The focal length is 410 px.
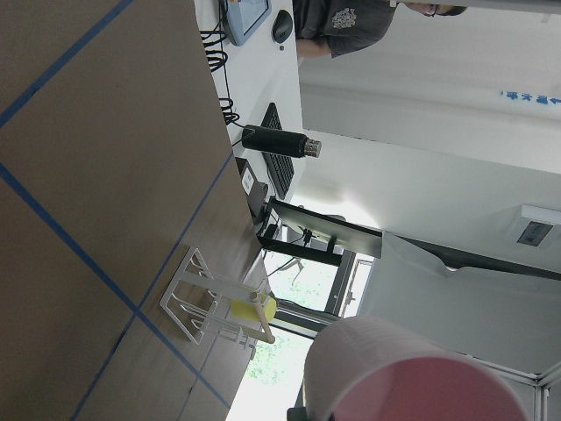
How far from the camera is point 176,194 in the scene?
730 millimetres

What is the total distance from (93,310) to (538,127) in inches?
99.60

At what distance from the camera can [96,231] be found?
1.832 ft

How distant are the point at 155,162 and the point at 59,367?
322 mm

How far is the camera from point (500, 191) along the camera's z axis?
2.380 m

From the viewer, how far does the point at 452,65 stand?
8.561ft

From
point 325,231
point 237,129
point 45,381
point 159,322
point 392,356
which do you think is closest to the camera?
point 392,356

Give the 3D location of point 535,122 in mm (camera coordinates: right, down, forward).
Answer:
(1463, -521, 2337)

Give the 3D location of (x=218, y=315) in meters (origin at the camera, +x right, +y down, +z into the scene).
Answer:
(-0.160, 0.263, 1.048)

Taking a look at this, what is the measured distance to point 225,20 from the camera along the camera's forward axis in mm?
930

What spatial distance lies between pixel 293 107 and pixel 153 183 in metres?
1.005

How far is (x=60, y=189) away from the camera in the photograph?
1.589 ft

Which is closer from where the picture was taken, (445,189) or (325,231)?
(325,231)

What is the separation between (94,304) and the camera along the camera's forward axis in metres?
0.588

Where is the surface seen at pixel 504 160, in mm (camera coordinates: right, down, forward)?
(1223, -289, 2227)

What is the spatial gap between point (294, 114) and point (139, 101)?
106.8 centimetres

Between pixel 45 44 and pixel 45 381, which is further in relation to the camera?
pixel 45 381

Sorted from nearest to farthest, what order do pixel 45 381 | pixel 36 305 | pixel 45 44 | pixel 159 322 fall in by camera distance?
pixel 45 44, pixel 36 305, pixel 45 381, pixel 159 322

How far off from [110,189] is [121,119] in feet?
0.320

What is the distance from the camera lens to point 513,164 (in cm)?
220.6

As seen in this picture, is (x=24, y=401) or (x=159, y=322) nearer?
(x=24, y=401)

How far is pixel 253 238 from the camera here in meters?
1.165

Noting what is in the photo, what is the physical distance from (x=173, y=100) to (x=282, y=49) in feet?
2.558
